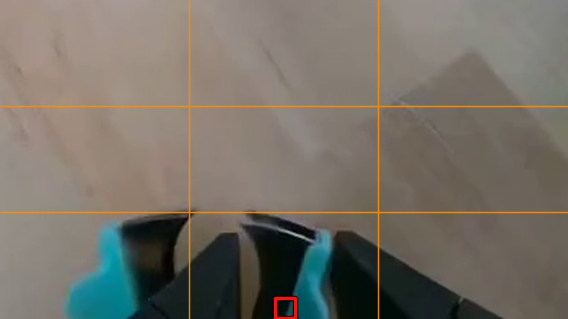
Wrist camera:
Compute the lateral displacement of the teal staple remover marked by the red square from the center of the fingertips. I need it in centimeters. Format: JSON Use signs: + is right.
{"right_cm": -0.4}
